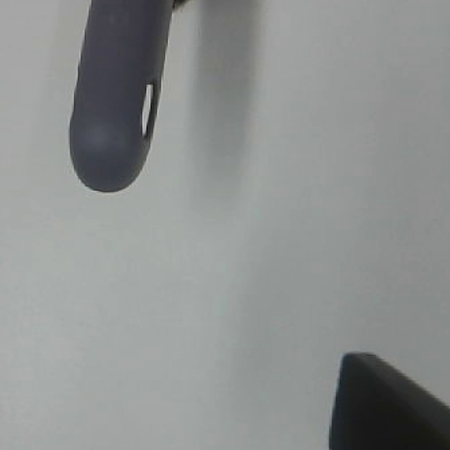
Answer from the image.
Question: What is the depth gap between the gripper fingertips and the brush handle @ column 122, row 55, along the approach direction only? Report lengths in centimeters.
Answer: It's 13.3 cm.

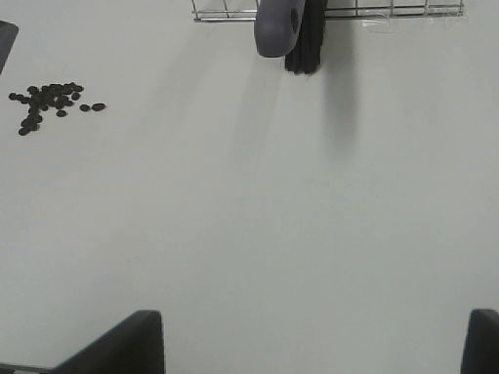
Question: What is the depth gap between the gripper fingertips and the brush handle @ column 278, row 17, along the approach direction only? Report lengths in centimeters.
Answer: It's 26.1 cm.

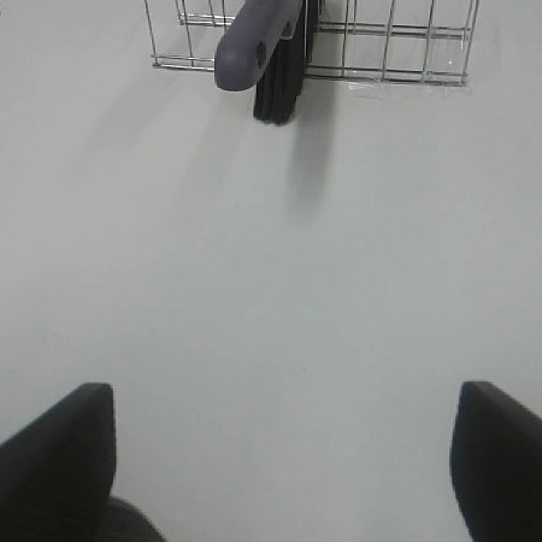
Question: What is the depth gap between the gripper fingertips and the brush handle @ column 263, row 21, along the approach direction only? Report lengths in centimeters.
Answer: It's 31.4 cm.

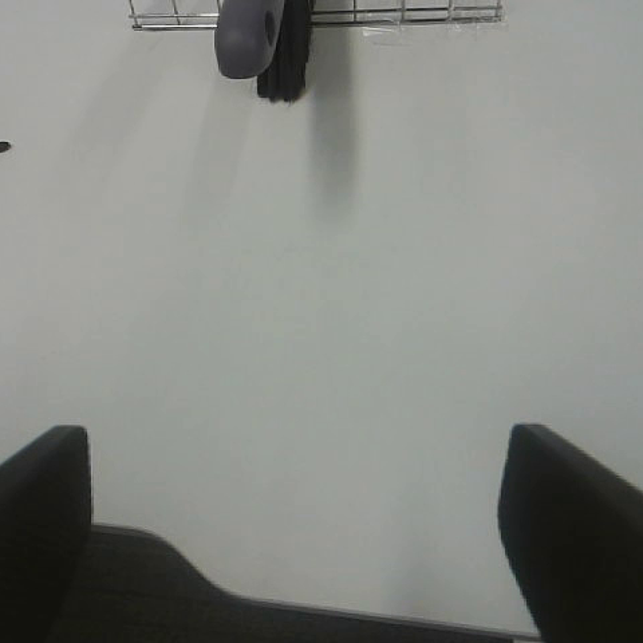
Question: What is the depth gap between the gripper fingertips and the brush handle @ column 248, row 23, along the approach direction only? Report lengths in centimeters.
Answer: It's 26.1 cm.

